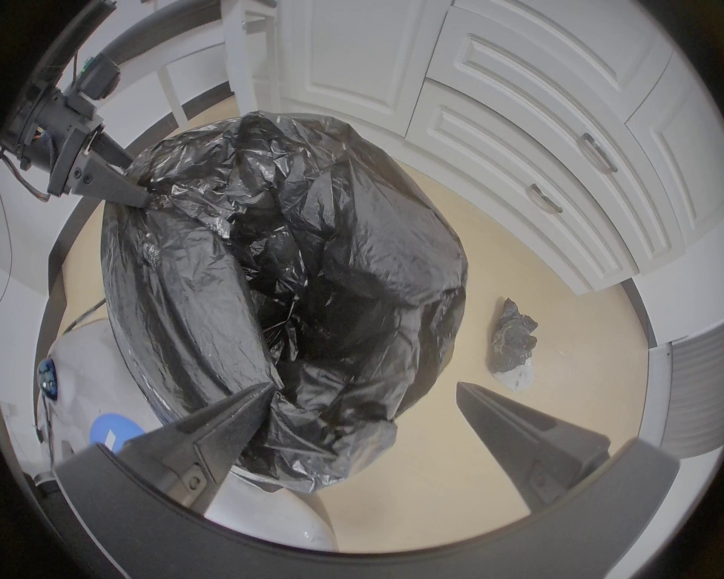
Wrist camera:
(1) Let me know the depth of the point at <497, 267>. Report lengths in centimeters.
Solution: 45.7 centimeters
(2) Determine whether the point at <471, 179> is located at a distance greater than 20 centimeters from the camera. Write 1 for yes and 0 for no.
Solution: 1
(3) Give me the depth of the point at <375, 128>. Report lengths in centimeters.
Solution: 47.1 centimeters
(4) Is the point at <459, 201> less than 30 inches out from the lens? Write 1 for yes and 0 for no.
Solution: 1
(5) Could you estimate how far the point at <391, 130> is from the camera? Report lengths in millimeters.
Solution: 449 millimeters
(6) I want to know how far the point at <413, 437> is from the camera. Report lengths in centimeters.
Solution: 30.5 centimeters
